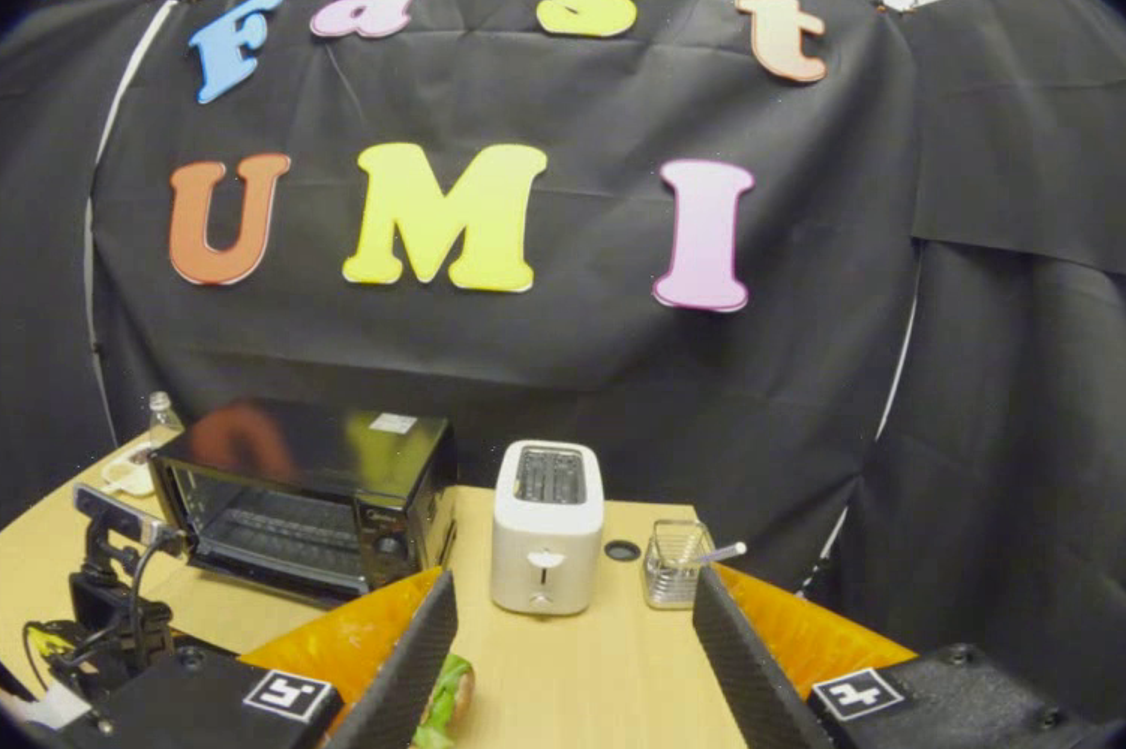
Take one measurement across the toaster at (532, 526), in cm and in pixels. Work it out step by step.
Real size ≈ 11.2 cm
Endpoints: (491, 525), (602, 530)
Size in pixels = √((602 − 491)² + (530 − 525)²) = 111 px
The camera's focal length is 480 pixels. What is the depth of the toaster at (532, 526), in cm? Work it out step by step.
Depth = focal length × real size / size in pixels = 480 × 11.2 / 111 = 48.4 cm
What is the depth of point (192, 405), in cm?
78.0
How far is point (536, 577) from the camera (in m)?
0.474
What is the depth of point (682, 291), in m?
0.760
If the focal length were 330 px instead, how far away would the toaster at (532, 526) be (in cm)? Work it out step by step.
Depth = focal length × real size / size in pixels = 330 × 11.2 / 111 = 33.3 cm
